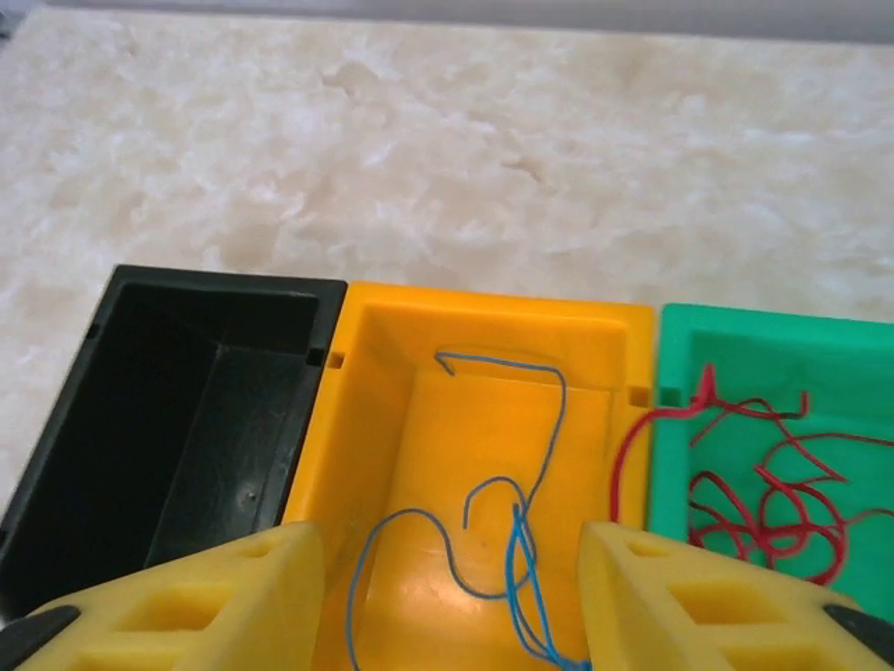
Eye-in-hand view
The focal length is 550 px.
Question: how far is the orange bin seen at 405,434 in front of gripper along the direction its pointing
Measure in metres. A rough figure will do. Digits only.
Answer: 0.16

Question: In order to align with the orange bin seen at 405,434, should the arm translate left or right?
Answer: left

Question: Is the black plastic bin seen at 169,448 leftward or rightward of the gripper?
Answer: left

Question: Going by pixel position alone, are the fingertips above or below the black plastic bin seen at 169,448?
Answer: below

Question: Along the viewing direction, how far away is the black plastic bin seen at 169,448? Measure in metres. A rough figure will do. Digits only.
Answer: 0.29

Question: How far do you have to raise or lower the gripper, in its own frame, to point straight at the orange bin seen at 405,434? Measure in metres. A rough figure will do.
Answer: 0.09 down

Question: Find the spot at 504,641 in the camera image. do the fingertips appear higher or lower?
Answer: higher

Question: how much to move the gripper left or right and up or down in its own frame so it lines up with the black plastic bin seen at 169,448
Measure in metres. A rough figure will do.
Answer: 0.15 left and 0.10 down

